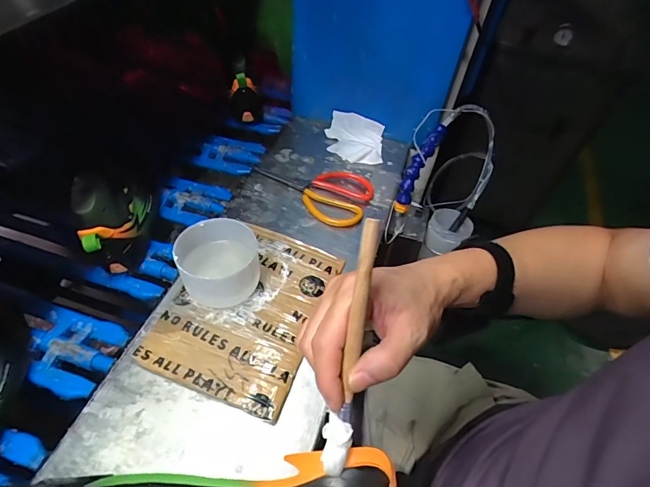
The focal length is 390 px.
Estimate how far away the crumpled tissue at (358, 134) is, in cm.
72.4
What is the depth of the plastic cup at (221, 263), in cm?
47.6
